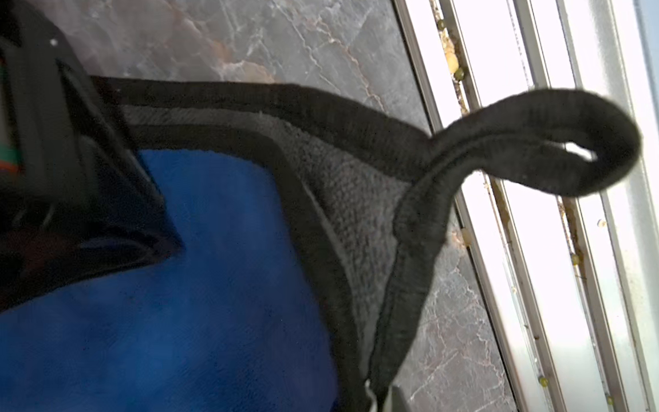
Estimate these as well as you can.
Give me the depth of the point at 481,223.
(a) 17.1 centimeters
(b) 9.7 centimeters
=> (a) 17.1 centimeters
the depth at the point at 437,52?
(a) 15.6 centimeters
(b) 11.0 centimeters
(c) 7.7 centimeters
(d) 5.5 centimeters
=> (a) 15.6 centimeters
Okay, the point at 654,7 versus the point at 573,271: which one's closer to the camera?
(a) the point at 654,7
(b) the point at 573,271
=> (a) the point at 654,7
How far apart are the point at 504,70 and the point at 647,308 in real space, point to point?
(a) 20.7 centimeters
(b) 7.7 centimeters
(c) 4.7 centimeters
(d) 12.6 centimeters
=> (d) 12.6 centimeters
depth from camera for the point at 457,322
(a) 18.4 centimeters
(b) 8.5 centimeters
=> (a) 18.4 centimeters
